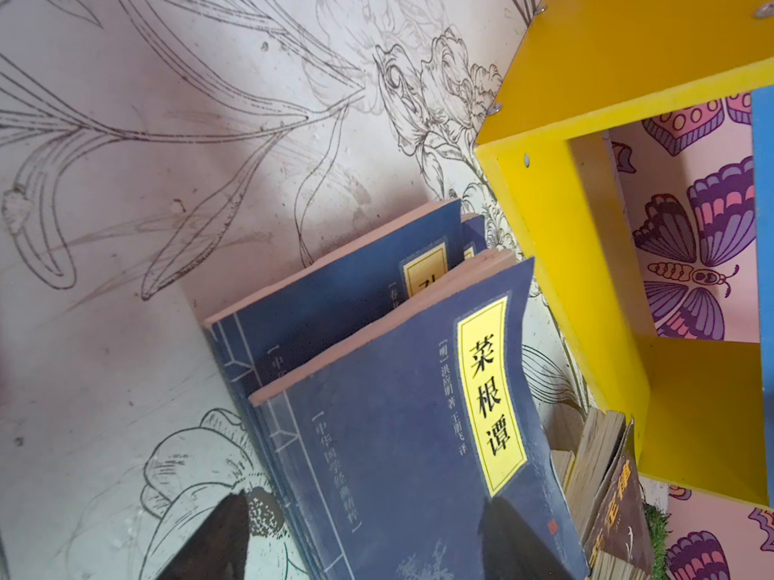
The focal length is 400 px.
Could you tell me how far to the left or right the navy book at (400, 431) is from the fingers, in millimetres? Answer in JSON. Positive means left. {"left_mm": -16}
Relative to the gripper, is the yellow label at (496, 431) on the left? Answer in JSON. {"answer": false}
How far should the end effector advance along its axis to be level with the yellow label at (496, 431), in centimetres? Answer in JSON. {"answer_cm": 8.8}
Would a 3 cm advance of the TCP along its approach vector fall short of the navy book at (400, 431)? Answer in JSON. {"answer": true}
